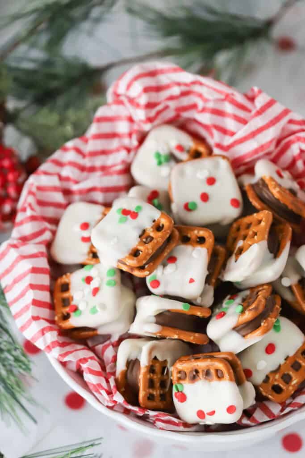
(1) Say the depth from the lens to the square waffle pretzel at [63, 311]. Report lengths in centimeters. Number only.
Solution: 37.6
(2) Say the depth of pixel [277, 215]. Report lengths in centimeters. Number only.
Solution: 37.4
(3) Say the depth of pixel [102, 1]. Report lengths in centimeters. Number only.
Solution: 50.6
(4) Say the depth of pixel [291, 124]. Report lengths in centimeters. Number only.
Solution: 40.2
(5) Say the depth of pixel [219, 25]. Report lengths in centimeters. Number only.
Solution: 49.5
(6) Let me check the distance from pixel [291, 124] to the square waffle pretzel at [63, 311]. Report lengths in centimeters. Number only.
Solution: 13.9
